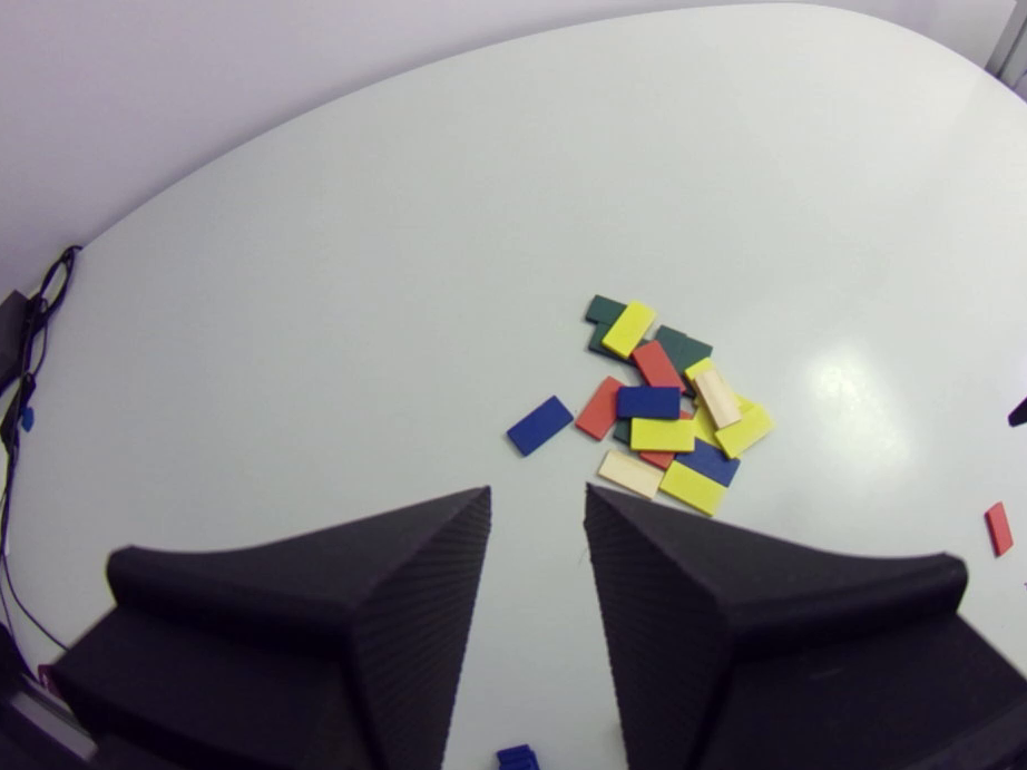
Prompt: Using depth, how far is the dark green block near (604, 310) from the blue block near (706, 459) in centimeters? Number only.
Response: 13.0

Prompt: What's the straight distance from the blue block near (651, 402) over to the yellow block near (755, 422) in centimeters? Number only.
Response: 7.5

